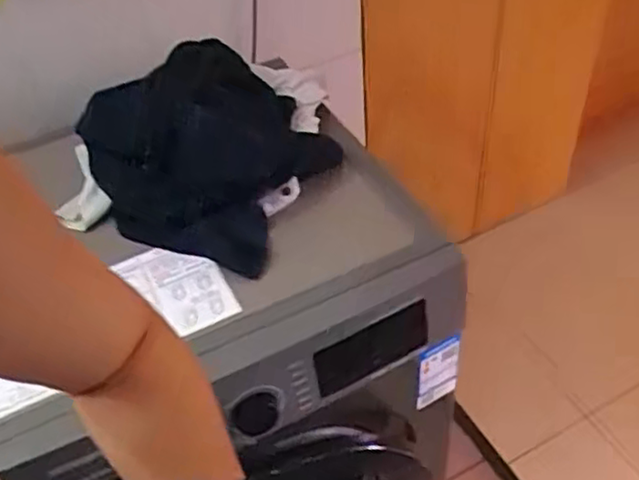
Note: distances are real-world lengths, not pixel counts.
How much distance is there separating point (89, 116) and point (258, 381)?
42.9 centimetres

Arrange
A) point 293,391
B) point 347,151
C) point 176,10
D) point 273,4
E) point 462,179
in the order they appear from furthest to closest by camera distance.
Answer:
point 462,179 → point 273,4 → point 176,10 → point 347,151 → point 293,391

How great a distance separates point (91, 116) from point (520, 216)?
1.220 metres

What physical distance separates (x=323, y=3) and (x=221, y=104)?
0.458 m

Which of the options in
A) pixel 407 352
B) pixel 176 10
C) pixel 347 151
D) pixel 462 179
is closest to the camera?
pixel 407 352

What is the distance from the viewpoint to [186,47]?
35.29 inches

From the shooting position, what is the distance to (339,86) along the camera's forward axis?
1355 millimetres

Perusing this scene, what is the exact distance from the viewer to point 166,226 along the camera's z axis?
0.877 metres

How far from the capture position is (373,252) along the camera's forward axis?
814mm

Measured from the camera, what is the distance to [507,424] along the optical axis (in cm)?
169.0

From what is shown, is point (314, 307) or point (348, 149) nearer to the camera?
point (314, 307)

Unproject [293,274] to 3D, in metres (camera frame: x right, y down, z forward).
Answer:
(-0.031, 0.041, 0.812)

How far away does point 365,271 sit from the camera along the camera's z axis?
2.637ft

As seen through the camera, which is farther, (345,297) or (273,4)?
(273,4)

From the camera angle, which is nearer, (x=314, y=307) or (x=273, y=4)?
(x=314, y=307)

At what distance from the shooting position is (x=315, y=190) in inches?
34.48

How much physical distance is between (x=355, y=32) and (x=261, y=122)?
43.3 cm

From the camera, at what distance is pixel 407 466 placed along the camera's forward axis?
38.35 inches

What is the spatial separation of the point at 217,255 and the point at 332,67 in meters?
0.648

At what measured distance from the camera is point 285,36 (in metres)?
1.391

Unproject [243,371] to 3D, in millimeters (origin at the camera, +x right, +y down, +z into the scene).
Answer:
(-82, 143, 742)

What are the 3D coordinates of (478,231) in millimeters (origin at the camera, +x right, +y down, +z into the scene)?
(410, -22, 1747)

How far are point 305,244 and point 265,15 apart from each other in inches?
28.77
